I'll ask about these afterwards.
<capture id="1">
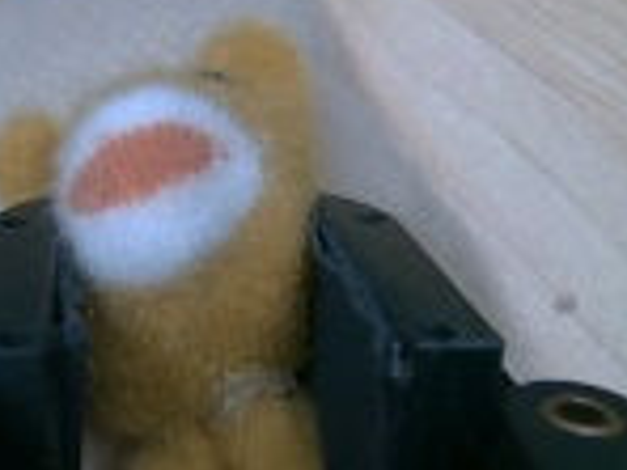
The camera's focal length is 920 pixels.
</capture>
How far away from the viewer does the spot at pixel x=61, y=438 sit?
around 75 mm
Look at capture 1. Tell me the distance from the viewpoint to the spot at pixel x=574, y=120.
around 198 mm
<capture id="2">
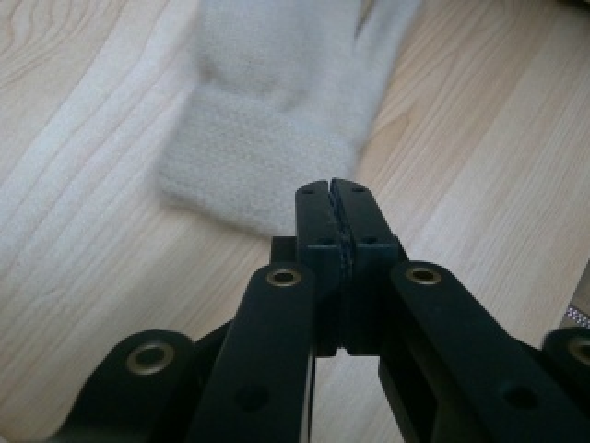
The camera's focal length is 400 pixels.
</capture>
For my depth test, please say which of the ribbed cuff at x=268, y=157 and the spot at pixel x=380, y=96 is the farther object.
the spot at pixel x=380, y=96
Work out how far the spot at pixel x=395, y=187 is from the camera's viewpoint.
around 192 mm
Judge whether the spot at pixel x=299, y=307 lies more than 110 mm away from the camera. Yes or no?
no
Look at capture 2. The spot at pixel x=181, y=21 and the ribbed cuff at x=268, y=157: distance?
around 84 mm
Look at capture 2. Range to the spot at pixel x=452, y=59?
around 216 mm
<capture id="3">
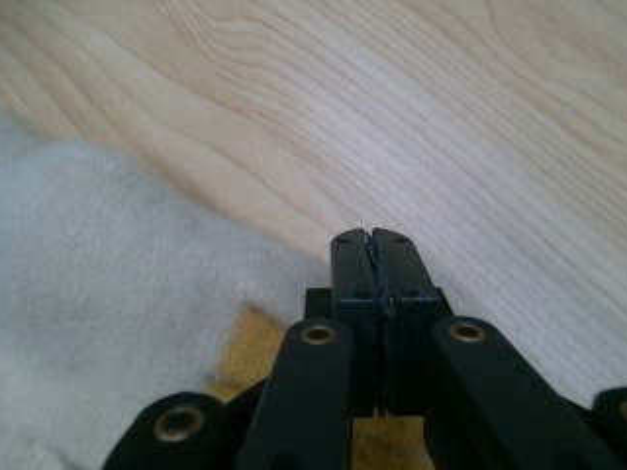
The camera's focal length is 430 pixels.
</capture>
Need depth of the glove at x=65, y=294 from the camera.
around 97 mm
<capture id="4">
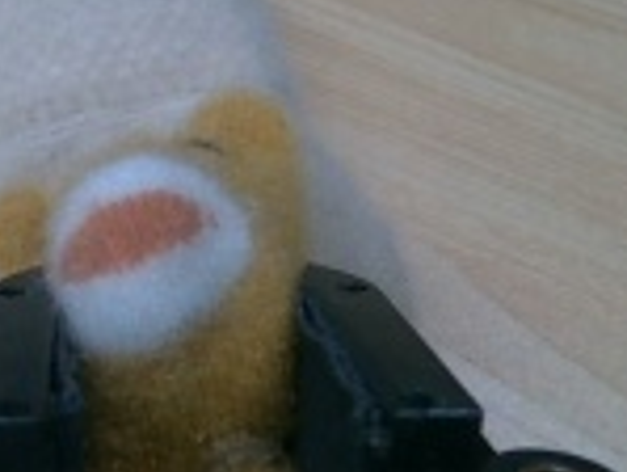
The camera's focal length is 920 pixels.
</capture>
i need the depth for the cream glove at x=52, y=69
around 125 mm
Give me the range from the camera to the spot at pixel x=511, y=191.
around 178 mm
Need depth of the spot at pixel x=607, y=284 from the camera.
around 172 mm
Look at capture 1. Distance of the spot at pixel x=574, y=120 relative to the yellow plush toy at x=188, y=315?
around 132 mm
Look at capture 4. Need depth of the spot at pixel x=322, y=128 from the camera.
around 178 mm
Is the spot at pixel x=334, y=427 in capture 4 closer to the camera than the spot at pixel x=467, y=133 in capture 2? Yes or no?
yes
